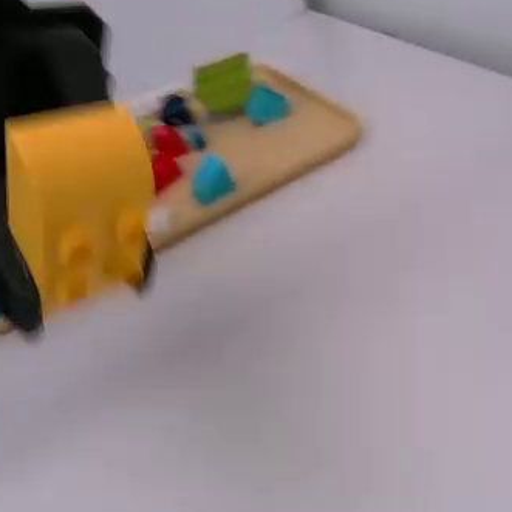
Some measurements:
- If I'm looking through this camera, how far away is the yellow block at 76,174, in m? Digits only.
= 0.143
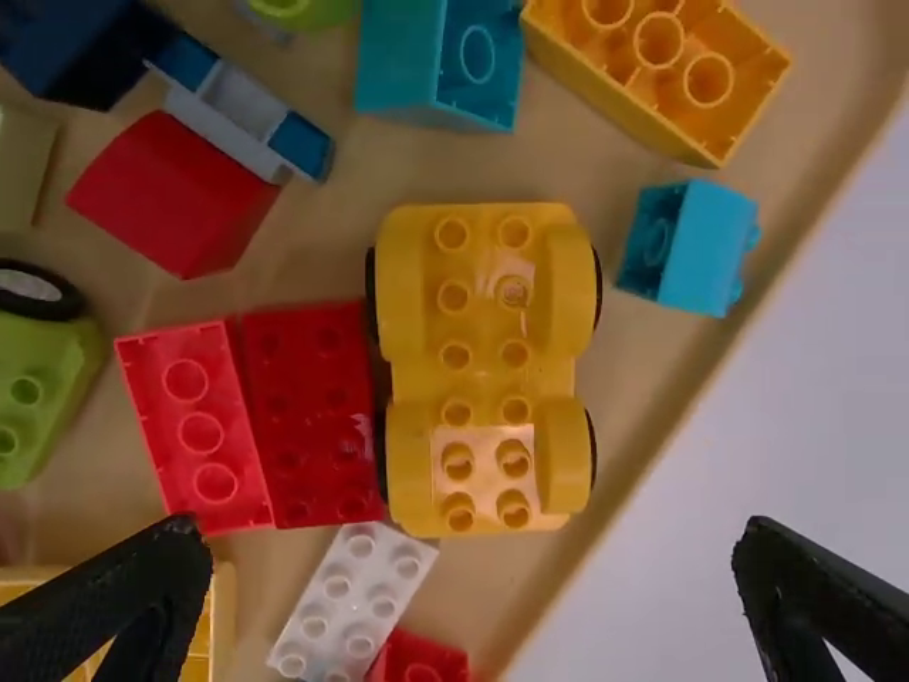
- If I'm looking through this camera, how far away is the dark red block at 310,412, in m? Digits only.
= 0.154
